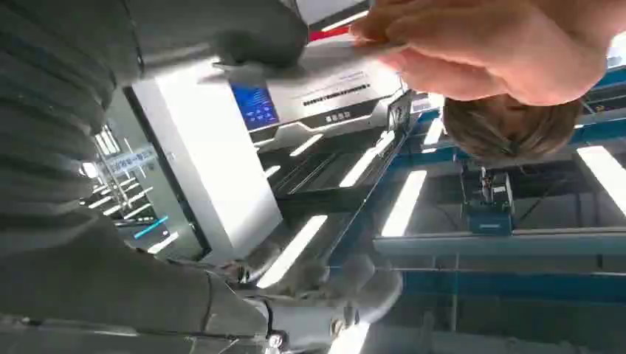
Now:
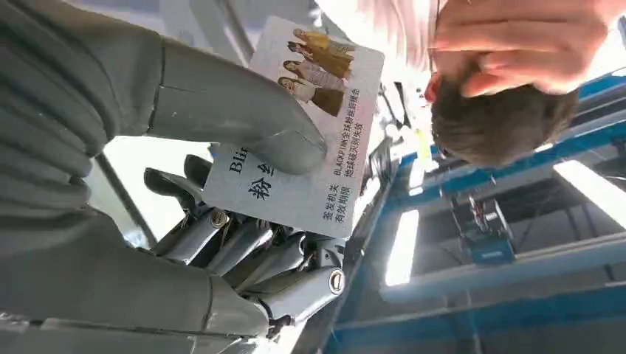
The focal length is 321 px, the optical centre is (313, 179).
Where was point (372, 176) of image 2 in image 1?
[388, 128]
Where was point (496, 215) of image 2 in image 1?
[504, 189]
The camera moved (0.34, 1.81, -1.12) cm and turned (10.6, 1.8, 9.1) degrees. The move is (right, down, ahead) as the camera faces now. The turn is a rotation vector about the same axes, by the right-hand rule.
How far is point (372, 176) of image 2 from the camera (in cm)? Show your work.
In image 1: (388, 128)
Lens distortion: small
Without the rotation = (388, 128) rotated by (-10.6, -1.8, -9.1) degrees = (372, 178)
Parallax in y = 178 - 176 = 2 px, too small to triangulate
Estimated depth ≈ 451.3 cm
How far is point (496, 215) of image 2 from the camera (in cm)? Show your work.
In image 1: (504, 189)
Lens distortion: small
Without the rotation = (504, 189) rotated by (-10.6, -1.8, -9.1) degrees = (497, 219)
Parallax in y = 219 - 215 = 4 px, too small to triangulate
Estimated depth ≈ 187.8 cm
